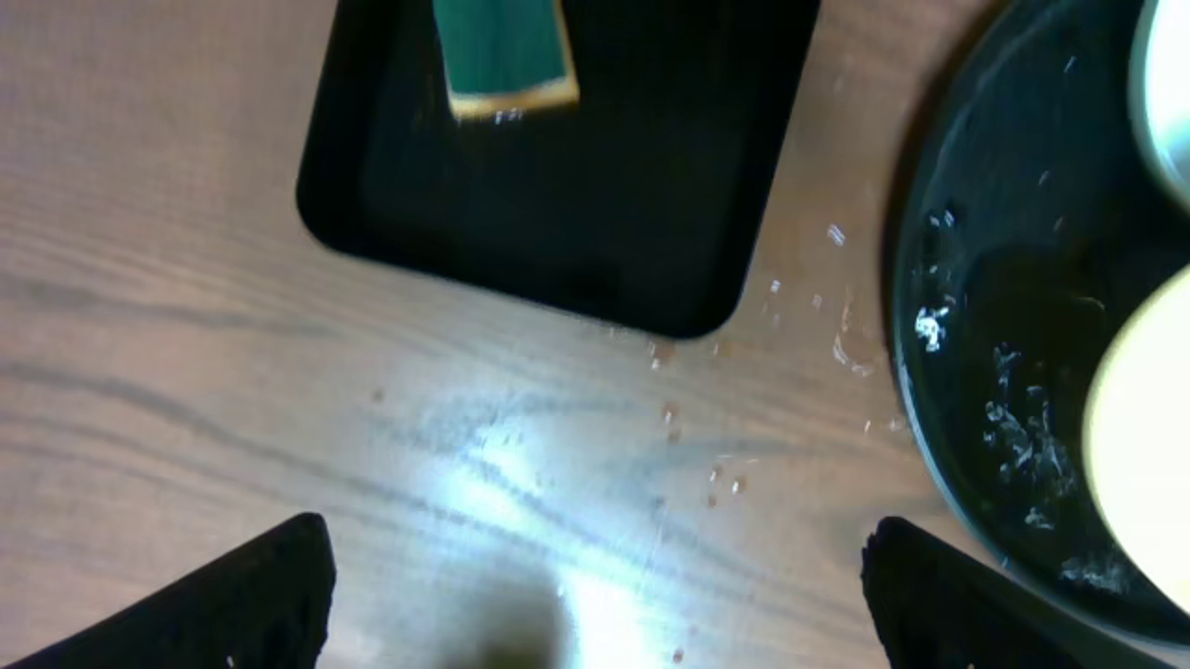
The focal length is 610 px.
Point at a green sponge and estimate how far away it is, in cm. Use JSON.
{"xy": [502, 52], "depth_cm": 25.6}
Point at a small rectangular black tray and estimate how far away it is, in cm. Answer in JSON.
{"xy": [558, 205], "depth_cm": 28.6}
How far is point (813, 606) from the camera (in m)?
0.308
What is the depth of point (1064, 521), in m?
0.303
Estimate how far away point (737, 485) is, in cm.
30.0
